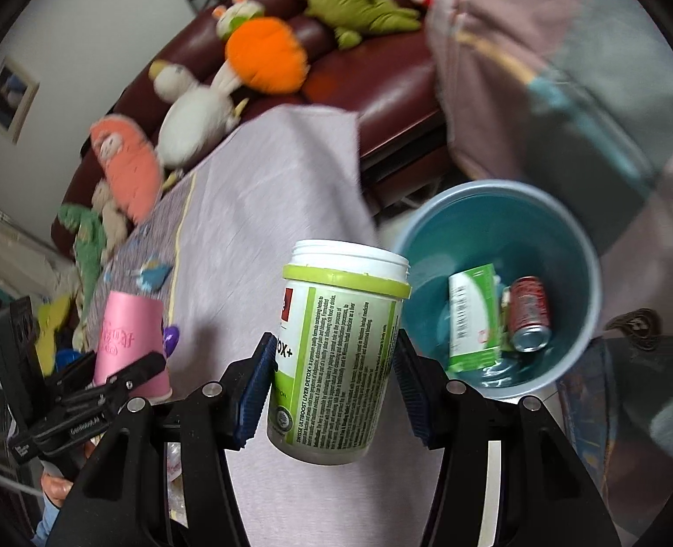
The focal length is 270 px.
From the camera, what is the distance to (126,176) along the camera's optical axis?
731mm

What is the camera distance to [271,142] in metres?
0.400

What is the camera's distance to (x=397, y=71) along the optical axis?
0.460 metres

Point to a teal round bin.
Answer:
(575, 233)

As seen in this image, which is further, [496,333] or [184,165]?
[184,165]

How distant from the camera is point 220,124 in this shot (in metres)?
0.615

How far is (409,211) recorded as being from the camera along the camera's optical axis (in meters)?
0.810

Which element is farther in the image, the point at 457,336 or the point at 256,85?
the point at 256,85

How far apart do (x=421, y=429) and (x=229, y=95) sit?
101.4cm

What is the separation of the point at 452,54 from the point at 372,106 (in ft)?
0.844

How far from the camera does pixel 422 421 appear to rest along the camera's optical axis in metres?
0.071

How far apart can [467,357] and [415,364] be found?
0.953 ft

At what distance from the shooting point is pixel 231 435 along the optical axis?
0.203 ft

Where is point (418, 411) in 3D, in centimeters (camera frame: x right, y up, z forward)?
(2.6, -4.5, 7.6)

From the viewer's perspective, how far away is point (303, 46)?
660 millimetres

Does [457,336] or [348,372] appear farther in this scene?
[457,336]

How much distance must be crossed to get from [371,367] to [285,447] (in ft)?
0.158

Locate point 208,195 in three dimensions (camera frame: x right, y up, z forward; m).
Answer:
(-0.231, 0.140, 0.432)
